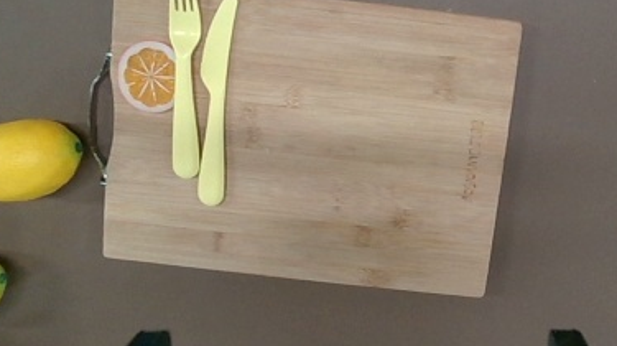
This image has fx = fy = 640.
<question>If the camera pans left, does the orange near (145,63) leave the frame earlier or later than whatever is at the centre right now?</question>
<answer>later</answer>
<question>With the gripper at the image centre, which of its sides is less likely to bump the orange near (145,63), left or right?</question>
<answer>right</answer>
